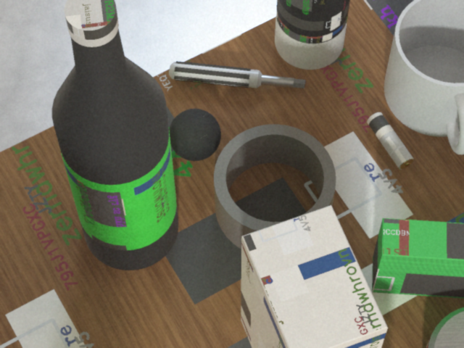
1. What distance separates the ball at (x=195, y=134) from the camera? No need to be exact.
Approx. 95 cm
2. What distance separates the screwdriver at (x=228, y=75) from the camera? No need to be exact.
Approx. 100 cm
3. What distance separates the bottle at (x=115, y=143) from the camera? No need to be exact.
Approx. 77 cm
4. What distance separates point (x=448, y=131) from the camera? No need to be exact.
Approx. 97 cm
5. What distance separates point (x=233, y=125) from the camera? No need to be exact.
Approx. 100 cm
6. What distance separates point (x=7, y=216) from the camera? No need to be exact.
Approx. 96 cm
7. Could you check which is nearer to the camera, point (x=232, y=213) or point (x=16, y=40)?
Point (x=232, y=213)
